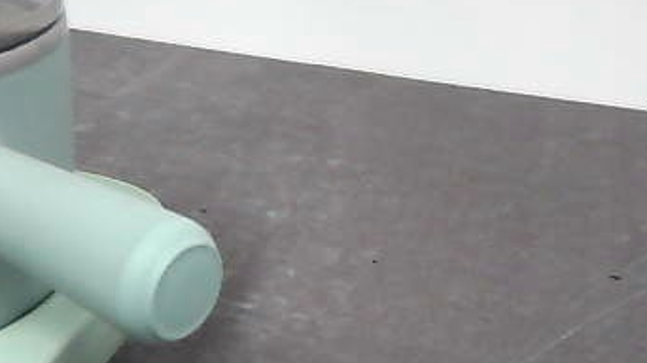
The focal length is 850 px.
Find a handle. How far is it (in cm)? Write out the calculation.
Location: (131, 259)
Edge pixels: (43, 280), (103, 180)
Size in the image = √((103 − 43)² + (280 − 180)²) = 117 px
Physical size ≈ 2.9 cm
Distance from the camera = focal length × physical size ÷ size in the image = 850 × 2.9 ÷ 117 = 21.1 cm
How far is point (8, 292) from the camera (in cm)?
26.7
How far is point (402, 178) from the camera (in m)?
0.54
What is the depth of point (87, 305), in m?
0.20
